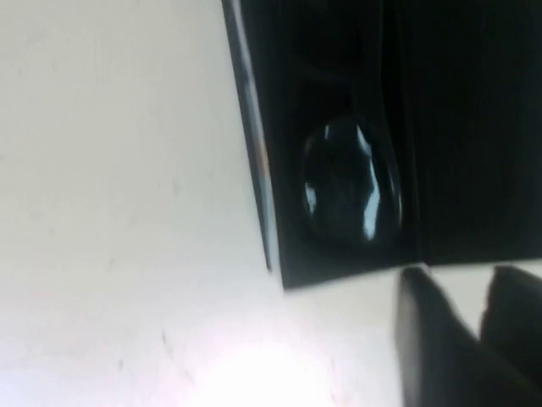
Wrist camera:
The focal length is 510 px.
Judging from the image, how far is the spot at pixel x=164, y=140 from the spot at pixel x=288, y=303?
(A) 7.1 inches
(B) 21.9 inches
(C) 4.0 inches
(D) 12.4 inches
C
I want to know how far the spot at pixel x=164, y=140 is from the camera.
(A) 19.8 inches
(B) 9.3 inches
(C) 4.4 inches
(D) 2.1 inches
B
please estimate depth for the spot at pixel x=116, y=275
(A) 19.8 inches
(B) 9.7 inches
B
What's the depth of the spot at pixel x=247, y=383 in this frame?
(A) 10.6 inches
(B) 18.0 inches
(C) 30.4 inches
A
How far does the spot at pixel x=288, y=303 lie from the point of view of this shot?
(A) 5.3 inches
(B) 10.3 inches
B
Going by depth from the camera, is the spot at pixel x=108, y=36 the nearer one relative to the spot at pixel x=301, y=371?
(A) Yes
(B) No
A
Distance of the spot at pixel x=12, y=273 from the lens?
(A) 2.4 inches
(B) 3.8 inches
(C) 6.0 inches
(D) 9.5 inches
D
